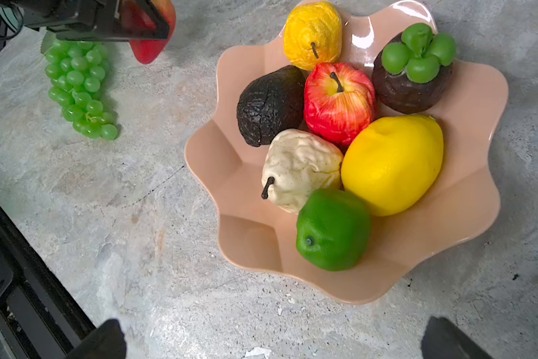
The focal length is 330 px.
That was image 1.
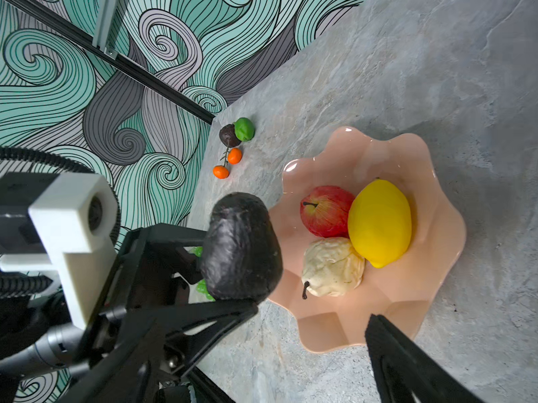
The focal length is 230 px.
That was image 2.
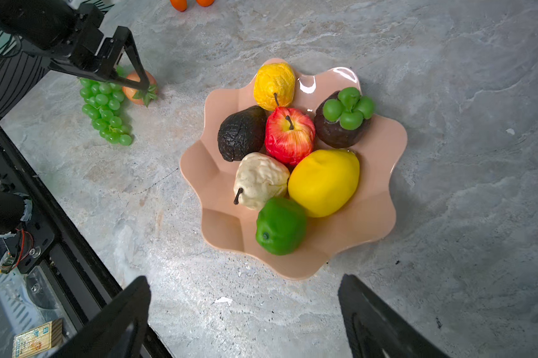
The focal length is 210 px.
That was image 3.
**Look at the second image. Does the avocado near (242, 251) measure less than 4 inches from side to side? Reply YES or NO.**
YES

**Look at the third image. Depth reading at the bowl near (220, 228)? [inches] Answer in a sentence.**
The z-distance from the camera to the bowl near (220, 228) is 9.6 inches.

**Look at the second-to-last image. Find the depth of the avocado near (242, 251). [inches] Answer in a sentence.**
The z-distance from the camera to the avocado near (242, 251) is 5.3 inches.

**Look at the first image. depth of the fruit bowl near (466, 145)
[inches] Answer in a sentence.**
The distance from the camera to the fruit bowl near (466, 145) comes out to 9.7 inches.

